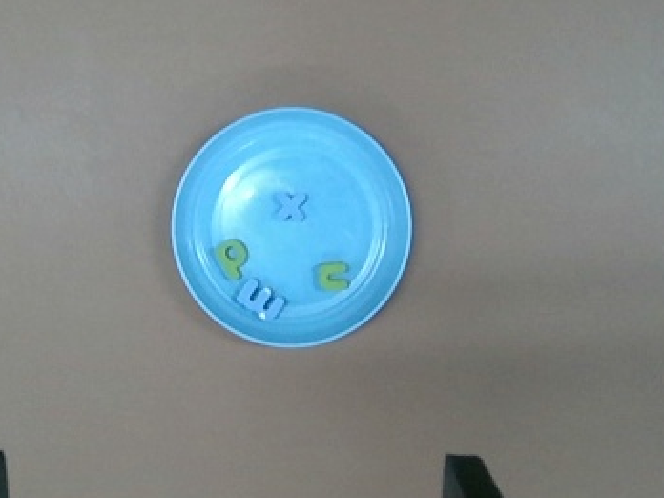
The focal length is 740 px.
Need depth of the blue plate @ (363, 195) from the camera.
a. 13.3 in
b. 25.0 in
b. 25.0 in
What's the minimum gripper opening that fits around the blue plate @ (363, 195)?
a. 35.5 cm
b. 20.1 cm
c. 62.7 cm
b. 20.1 cm
